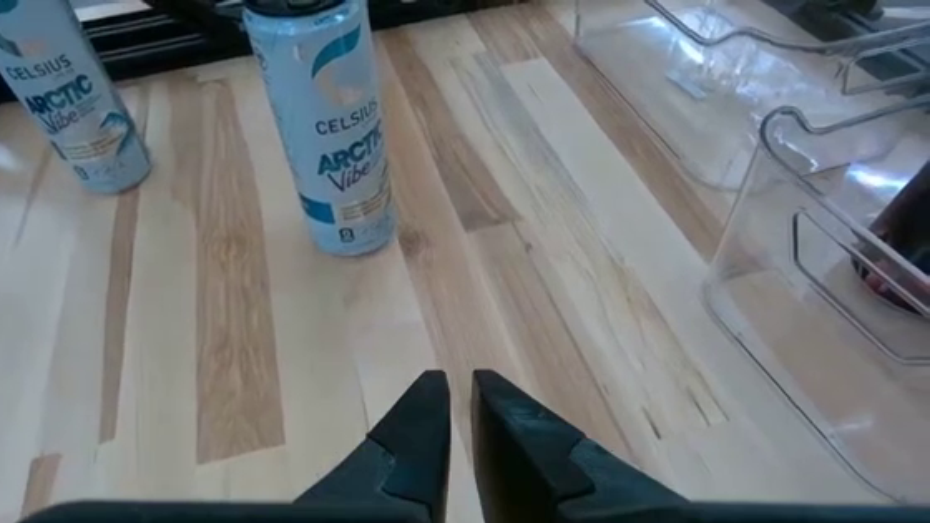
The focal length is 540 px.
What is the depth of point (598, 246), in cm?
34.0
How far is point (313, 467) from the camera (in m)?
0.268
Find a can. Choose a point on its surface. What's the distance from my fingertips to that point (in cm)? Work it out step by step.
Where the fingertips would meet: pixel (461, 393), depth ≈ 10.9 cm
Can: pixel (311, 39), depth ≈ 23.5 cm
Ahead = object depth - fingertip depth = 23.5 - 10.9 = 12.6 cm
Right of the fingertips ≈ -5.4 cm
Down from the fingertips ≈ -13.4 cm
Total distance = √(ahead² + right² + down²) = √(12.6² + (-5.4)² + (-13.4)²) = 19.2 cm
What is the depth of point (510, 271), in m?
0.334
